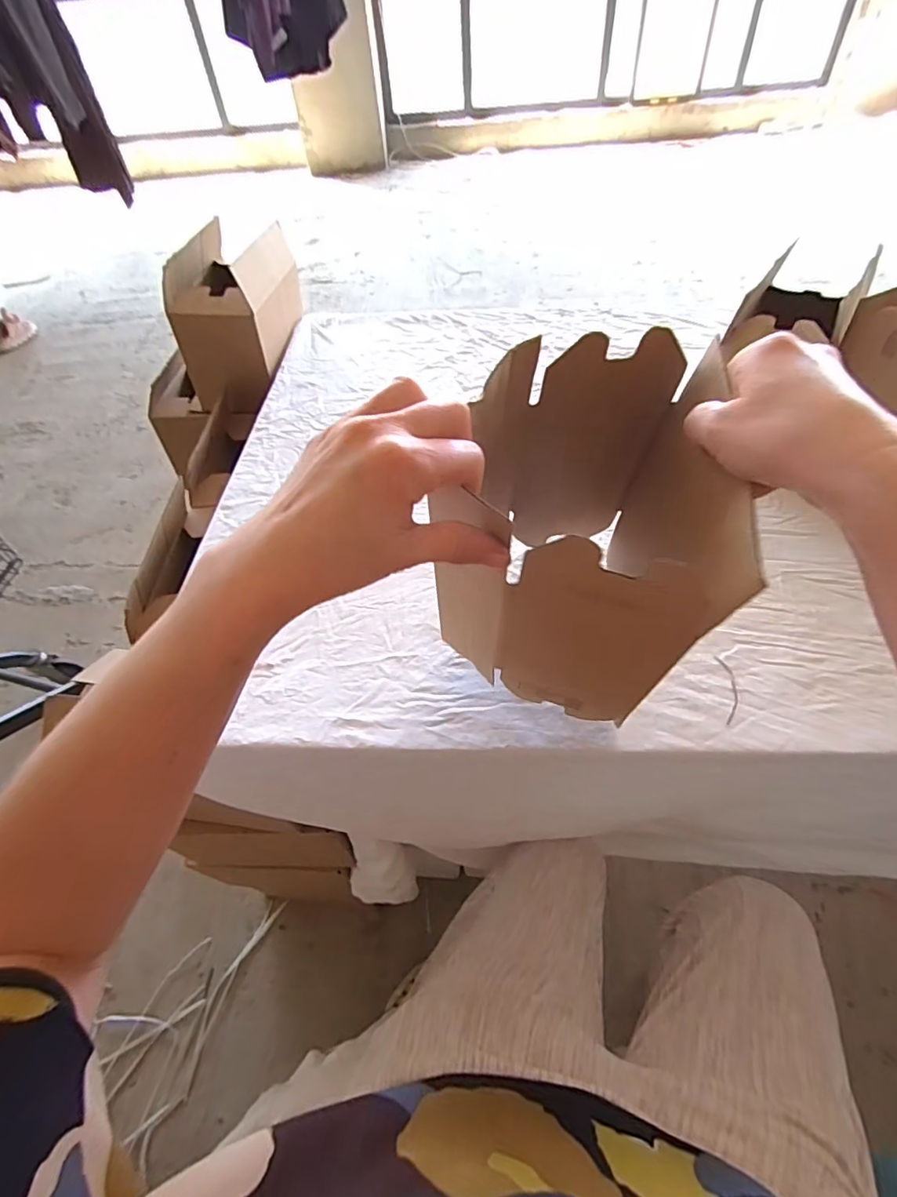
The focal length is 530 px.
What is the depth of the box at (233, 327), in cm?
86.7
